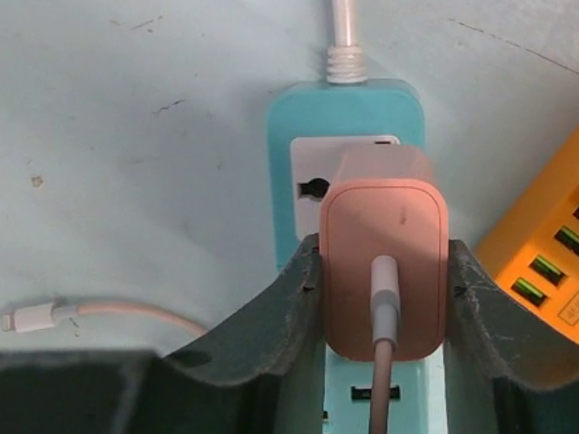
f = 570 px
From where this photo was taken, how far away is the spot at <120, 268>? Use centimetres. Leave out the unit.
23.2
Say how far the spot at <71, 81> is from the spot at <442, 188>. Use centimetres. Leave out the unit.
13.5
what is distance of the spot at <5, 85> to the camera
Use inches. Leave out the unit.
8.5
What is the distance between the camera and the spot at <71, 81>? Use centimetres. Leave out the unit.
21.3
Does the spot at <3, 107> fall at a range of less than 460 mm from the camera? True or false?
true
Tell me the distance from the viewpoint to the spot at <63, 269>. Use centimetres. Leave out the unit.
23.6
